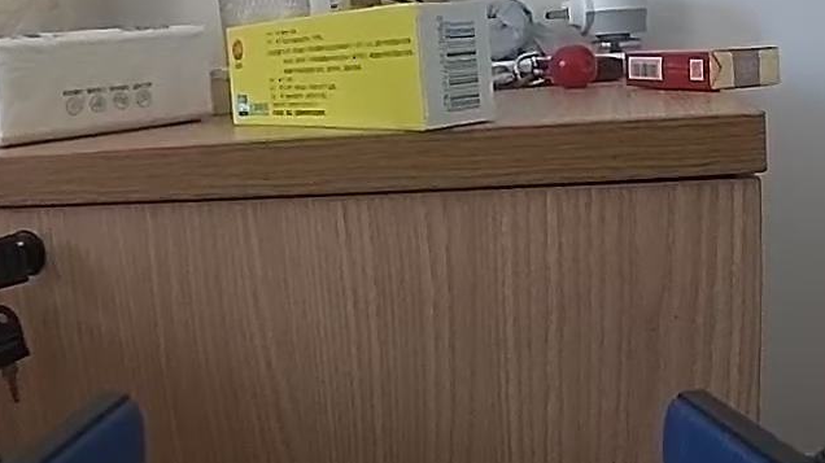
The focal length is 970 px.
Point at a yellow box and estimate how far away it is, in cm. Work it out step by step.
Pixel: (357, 68)
Edges: (357, 9), (361, 130)
Apparent span = √((361 − 357)² + (130 − 9)²) = 121 px
Actual span ≈ 5.3 cm
Depth = focal length × actual span / apparent span = 970 × 5.3 / 121 = 42.5 cm
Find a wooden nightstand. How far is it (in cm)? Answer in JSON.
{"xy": [389, 333], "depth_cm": 42.4}
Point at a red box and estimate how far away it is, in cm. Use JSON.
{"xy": [698, 68], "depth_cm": 50.6}
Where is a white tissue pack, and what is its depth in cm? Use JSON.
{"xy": [84, 87], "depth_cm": 51.0}
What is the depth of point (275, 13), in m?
0.76
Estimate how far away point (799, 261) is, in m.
0.83
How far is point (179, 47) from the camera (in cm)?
54.9
